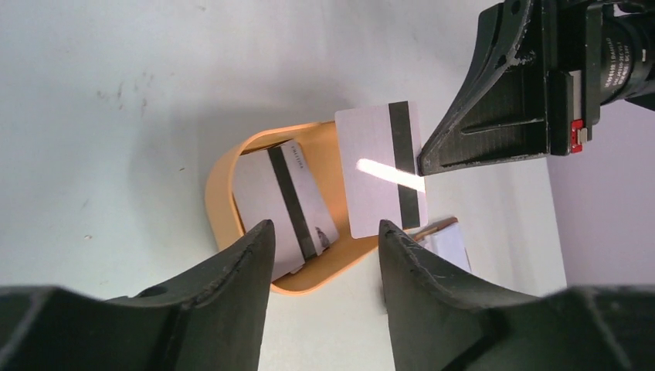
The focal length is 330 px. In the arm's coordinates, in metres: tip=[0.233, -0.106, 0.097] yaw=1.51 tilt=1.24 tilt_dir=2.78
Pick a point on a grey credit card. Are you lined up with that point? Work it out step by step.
Grey credit card: at (282, 205)
Going straight down, the gripper lands at: (233, 239)
Offset right in the image ~ 0.030 m
Offset up in the image ~ 0.025 m
Image right, in the arm's axes = (cos(yaw), sin(yaw)) = (cos(1.51), sin(1.51)) = (0.061, 0.998)
Image up, in the arm's axes = (-sin(yaw), cos(yaw)) = (-0.998, 0.061)
Move = offset right * image right + offset up * image up = 0.030 * (0.061, 0.998) + 0.025 * (-0.998, 0.061) = (-0.023, 0.031) m
Target = tip + move = (0.233, -0.106) + (-0.023, 0.031) = (0.210, -0.075) m
Distance to move = sqrt((-0.023)**2 + 0.031**2) = 0.039 m
Lined up (within 0.02 m)? 0.039 >= 0.02, so no
